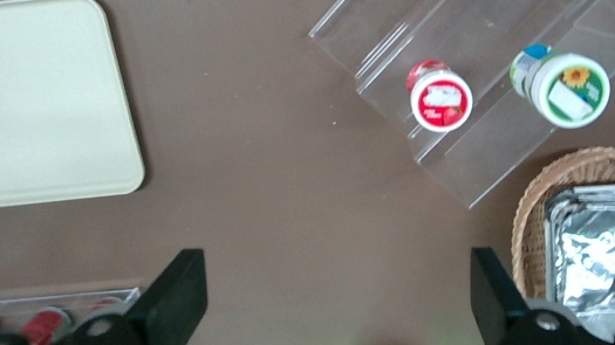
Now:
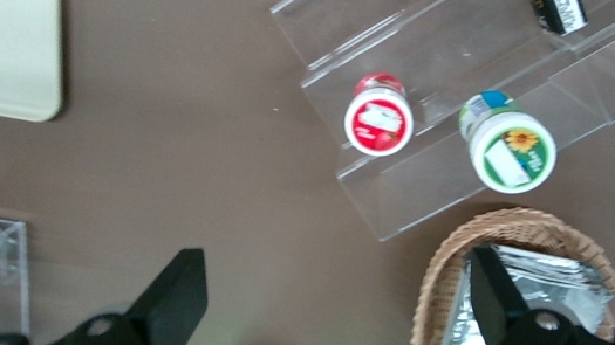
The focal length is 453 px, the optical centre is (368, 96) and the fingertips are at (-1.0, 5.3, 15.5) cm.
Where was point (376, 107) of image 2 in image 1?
[436, 87]
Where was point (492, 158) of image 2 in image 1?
[555, 99]
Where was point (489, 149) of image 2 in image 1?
[550, 92]
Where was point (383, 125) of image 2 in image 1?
[446, 102]
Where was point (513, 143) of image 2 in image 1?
[569, 81]
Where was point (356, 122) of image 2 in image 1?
[422, 106]
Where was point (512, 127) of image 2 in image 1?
[564, 67]
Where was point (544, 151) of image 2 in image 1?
[598, 80]
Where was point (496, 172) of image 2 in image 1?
[561, 111]
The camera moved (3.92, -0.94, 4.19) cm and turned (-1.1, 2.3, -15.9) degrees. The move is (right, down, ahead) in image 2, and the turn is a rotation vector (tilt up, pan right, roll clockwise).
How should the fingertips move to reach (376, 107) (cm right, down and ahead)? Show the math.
Same point in image 1: (436, 87)
Lens distortion: small
Corrected for the turn = (436, 87) rotated by (1.1, -2.3, 15.9) degrees = (419, 95)
Shift in x = 419 - 376 = 43 px
Pixels from centre = 419 - 368 = 51 px
Depth = (focal length · move right - pixels from centre · move ahead) / shift = (453 · 3.92 - 51 · 4.19) / 43 = (1775.76 - 213.69) / 43 = 1562.07 / 43 = 36.3 cm
Right of the camera = (x - centre x) · depth / focal length = (376 - 368) · 36.3 / 453 = 0.6 cm
Down from the camera = (y - centre y) · depth / focal length = (107 - 96) · 36.3 / 453 = 0.9 cm
From the fingertips = (right, down, depth) - fingertips = (0.6, 0.9, 36.3) - (-1.0, 5.3, 15.5) = (1.6, -4.4, 20.8) cm
Between the fingers? no
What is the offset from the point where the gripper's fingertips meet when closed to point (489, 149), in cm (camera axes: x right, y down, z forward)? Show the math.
Same point in image 1: (550, 92)
Lens distortion: small
Corrected for the turn = (550, 92) rotated by (1.1, -2.3, 15.9) degrees = (525, 130)
Shift in x = 525 - 489 = 36 px
Pixels from centre = 525 - 368 = 157 px
Depth = (focal length · move right - pixels from centre · move ahead) / shift = (453 · 3.92 - 157 · 4.19) / 36 = (1775.76 - 657.83) / 36 = 1117.93 / 36 = 31.1 cm
Right of the camera = (x - centre x) · depth / focal length = (489 - 368) · 31.1 / 453 = 8.3 cm
Down from the camera = (y - centre y) · depth / focal length = (149 - 96) · 31.1 / 453 = 3.6 cm
From the fingertips = (right, down, depth) - fingertips = (8.3, 3.6, 31.1) - (-1.0, 5.3, 15.5) = (9.3, -1.7, 15.6) cm
Between the fingers? no
